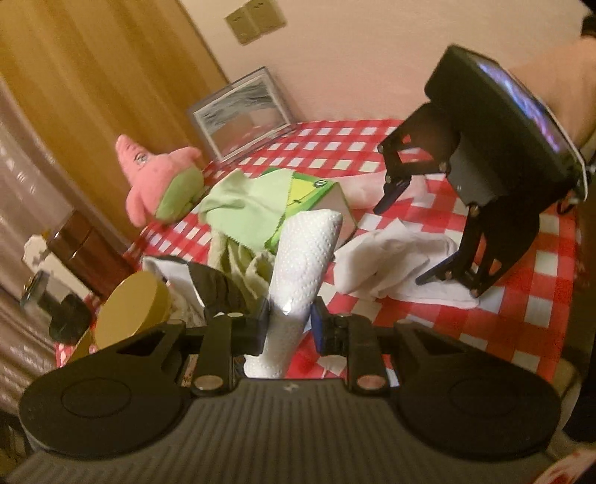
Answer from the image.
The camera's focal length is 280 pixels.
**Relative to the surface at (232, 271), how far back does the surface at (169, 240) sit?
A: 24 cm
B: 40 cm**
A: 24 cm

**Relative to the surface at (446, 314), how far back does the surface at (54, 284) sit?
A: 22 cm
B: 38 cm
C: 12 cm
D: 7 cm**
A: 22 cm

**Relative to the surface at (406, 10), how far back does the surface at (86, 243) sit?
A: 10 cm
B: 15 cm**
B: 15 cm

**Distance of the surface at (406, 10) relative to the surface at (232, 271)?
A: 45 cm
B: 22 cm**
A: 45 cm

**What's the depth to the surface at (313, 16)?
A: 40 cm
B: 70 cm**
A: 40 cm

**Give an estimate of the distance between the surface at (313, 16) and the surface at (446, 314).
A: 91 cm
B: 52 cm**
B: 52 cm

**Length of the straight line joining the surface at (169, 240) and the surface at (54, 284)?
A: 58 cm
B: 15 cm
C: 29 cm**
C: 29 cm

